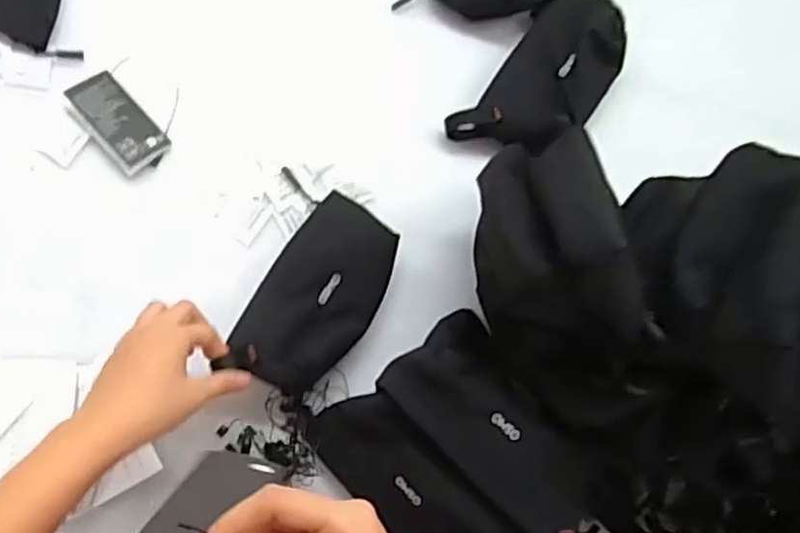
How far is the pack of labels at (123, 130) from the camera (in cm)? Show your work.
Opposite edges: (82, 81), (155, 165)
Real size ≈ 9.9 cm
Apparent size = sqrt((155 - 82)^2 + (165 - 81)^2) = 111 px
Focal length ≈ 690 px
Depth = focal length * real size / apparent size = 690 * 9.9 / 111 = 61.5 cm
